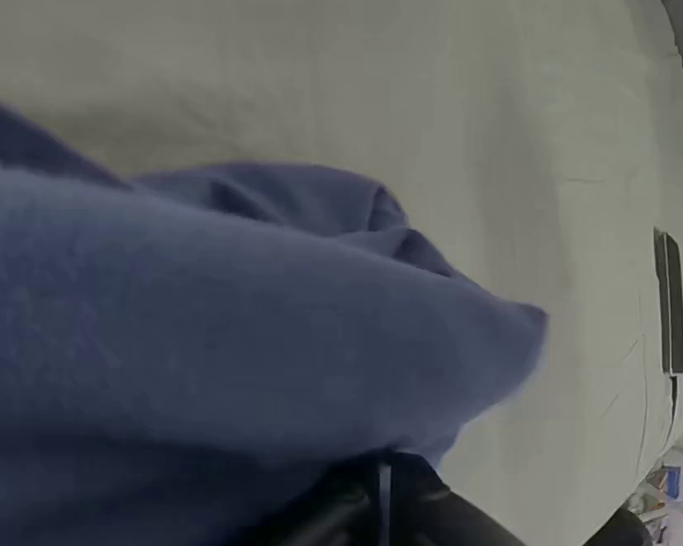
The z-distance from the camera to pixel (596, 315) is 286mm.
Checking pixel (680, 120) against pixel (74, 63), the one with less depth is pixel (74, 63).
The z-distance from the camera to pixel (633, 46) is 493mm.
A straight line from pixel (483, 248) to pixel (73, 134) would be 165mm long.
